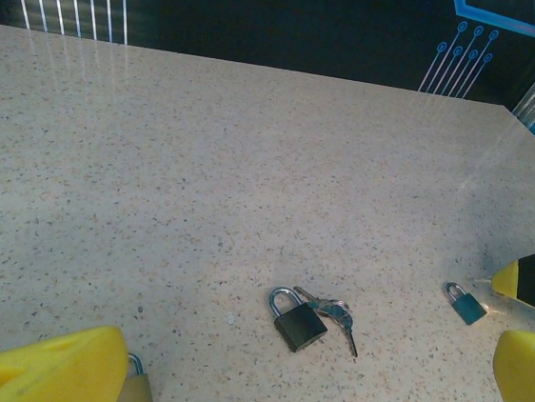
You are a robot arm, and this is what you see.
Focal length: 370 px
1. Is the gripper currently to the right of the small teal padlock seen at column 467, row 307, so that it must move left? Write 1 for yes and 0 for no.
0
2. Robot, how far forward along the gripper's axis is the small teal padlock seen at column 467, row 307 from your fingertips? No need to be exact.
roughly 20 centimetres
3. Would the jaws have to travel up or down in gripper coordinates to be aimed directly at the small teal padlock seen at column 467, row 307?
down
